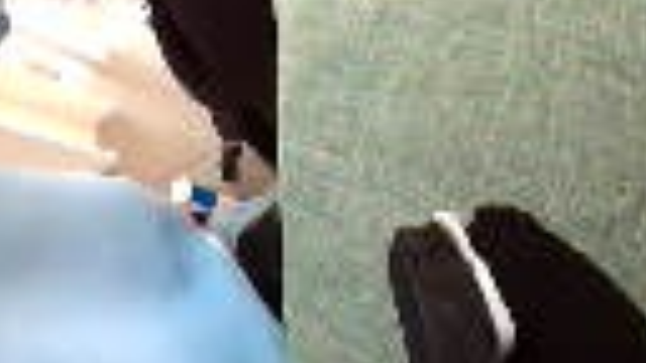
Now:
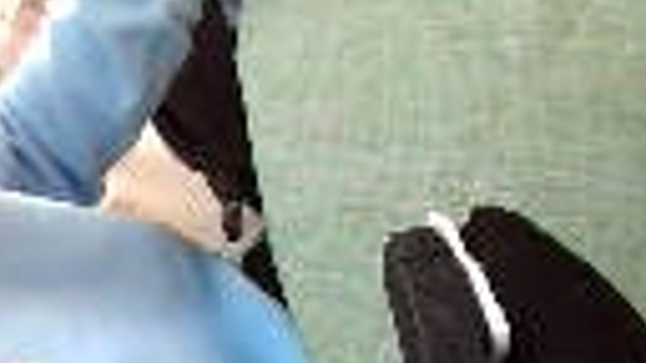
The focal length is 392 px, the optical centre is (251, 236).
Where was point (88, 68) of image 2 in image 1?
moved
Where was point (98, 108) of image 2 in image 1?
moved
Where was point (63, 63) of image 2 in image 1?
moved
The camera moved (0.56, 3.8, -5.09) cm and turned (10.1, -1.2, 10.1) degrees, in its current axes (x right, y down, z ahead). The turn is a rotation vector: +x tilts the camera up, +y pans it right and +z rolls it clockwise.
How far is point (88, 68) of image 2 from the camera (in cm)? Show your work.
Same point in image 1: it moved, so can't triangulate
Estimated depth ≈ 26.4 cm
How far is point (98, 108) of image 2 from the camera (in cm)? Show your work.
Same point in image 1: it moved, so can't triangulate
Estimated depth ≈ 28.2 cm
